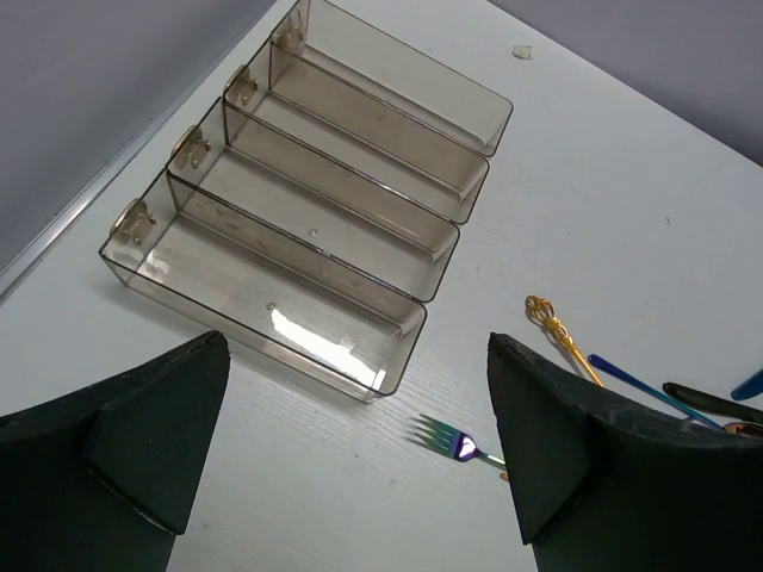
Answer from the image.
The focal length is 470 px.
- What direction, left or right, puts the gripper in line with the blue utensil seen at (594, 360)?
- Right.
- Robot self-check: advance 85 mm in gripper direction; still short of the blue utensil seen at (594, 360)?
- Yep.
